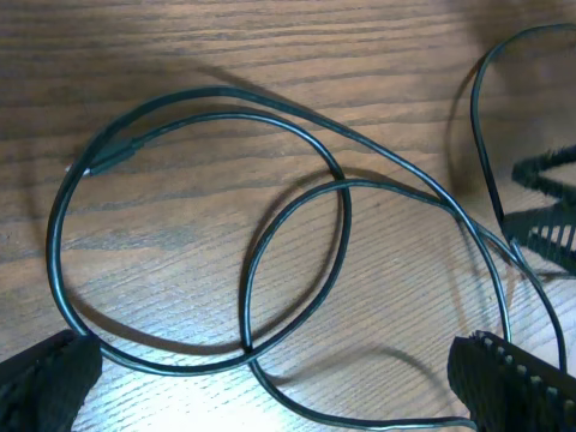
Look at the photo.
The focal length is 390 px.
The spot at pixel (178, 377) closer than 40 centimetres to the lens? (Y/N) Y
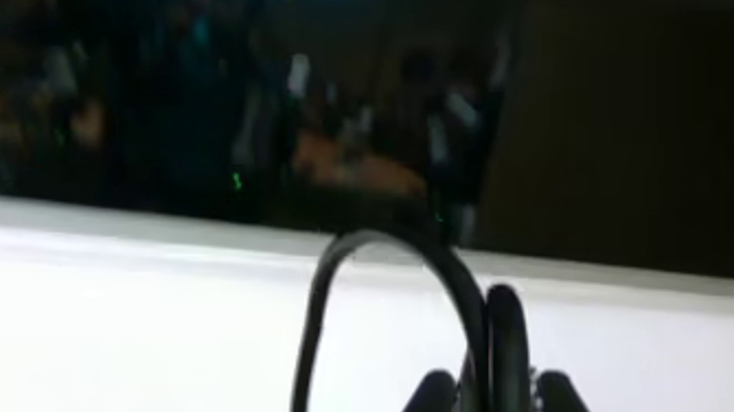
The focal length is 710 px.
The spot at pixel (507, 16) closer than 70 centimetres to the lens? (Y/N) N
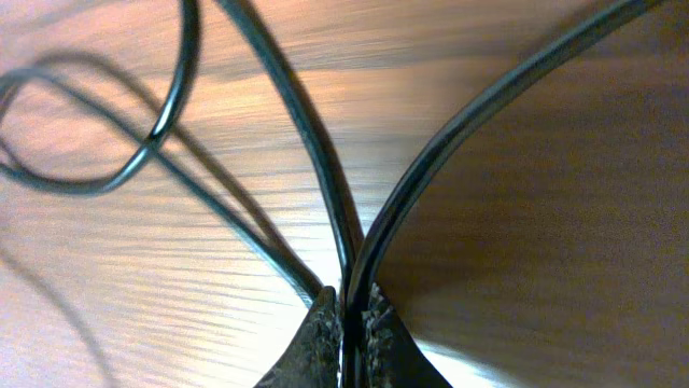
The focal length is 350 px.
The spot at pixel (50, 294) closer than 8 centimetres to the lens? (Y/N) N
